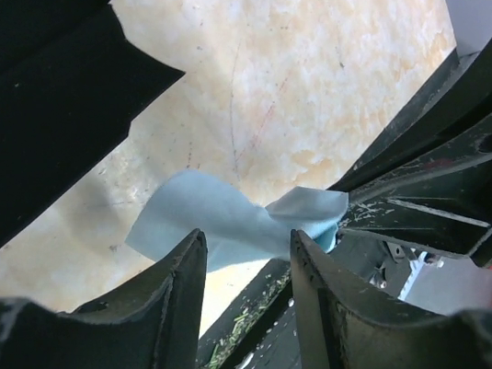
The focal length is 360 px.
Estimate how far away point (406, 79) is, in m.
0.417
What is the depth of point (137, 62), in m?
0.197
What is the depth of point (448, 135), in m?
0.153
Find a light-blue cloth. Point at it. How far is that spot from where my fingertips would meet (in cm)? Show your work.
Where the fingertips would meet: at (248, 239), depth: about 14.9 cm
Light-blue cloth: at (245, 231), depth: about 16.0 cm
Ahead = object depth - fingertip depth = 16.0 - 14.9 = 1.1 cm
Right of the fingertips: about -0.2 cm
Down from the fingertips: about -0.2 cm
Total distance = sqrt(ahead^2 + right^2 + down^2) = sqrt(1.1^2 + (-0.2)^2 + (-0.2)^2) = 1.1 cm
